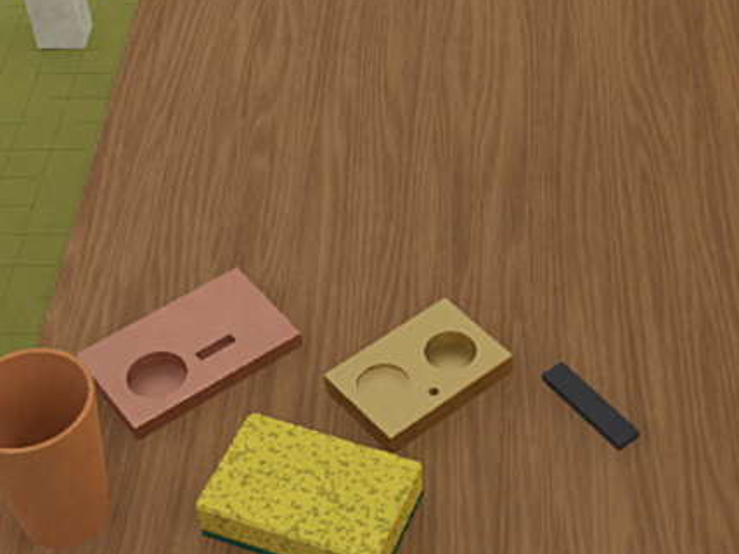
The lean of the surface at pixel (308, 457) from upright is 90°.
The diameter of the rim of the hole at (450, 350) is 3.4 cm.
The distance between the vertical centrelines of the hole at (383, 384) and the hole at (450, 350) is 5.0 cm.
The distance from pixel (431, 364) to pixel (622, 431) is 13.3 cm.
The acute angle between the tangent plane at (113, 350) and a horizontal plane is 0°.
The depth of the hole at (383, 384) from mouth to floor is 0.4 cm.
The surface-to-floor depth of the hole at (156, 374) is 1.2 cm.
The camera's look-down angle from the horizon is 46°.
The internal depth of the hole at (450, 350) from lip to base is 1.4 cm.
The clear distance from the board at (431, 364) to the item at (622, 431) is 2.0 cm.
